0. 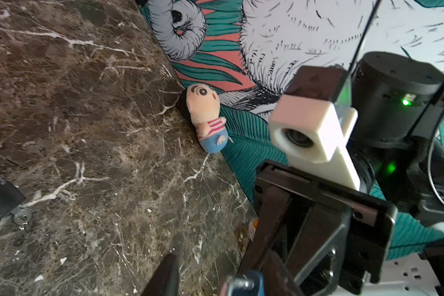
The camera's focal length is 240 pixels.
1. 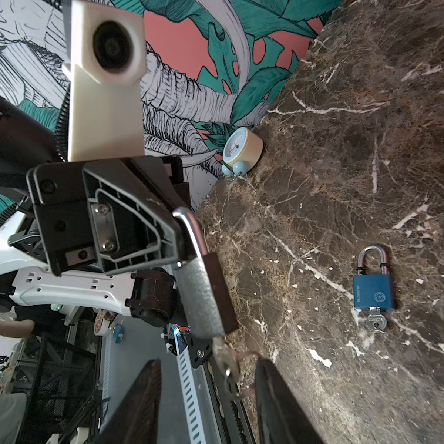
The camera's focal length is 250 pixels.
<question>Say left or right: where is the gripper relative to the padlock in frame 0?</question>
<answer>right</answer>
